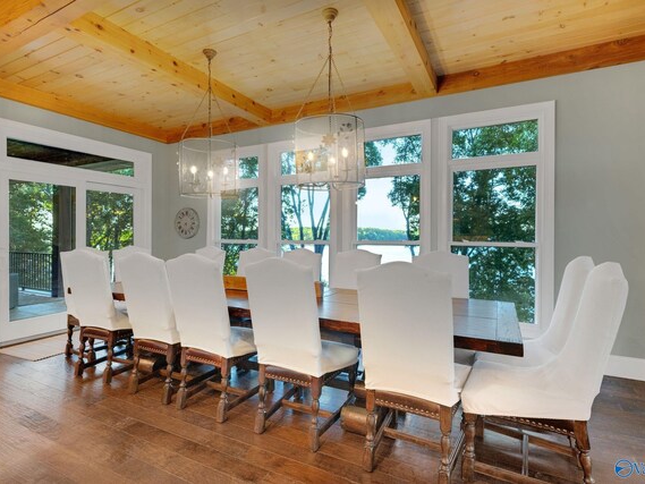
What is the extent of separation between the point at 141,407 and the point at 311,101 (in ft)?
12.3

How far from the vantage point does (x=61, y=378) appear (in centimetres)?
315

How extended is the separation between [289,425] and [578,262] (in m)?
2.17

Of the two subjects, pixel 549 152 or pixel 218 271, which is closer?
pixel 218 271

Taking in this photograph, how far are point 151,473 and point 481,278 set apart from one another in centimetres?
335

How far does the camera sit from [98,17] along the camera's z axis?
2748 mm

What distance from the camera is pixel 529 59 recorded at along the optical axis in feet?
11.5

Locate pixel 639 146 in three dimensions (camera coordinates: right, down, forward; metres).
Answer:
(2.77, -0.83, 3.16)

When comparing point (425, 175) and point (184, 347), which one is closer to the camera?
point (184, 347)

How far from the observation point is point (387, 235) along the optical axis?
432 cm

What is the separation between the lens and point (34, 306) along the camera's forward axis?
437 centimetres

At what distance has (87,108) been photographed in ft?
15.4

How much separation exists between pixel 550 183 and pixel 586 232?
0.56 meters

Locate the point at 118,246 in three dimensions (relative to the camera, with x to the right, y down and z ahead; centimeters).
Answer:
(-302, 7, 532)

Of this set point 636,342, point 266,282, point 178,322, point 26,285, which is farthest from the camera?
point 26,285

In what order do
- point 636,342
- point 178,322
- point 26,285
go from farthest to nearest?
point 26,285, point 636,342, point 178,322

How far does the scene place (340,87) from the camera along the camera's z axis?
4.20m

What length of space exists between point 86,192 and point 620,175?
6043mm

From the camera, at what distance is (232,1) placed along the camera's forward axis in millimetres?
2581

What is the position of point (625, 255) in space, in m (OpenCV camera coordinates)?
(2.70, 0.12, 3.22)

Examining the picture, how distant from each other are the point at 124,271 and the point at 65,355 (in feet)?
5.90

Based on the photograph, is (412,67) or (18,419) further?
(412,67)

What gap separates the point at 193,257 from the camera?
234 centimetres
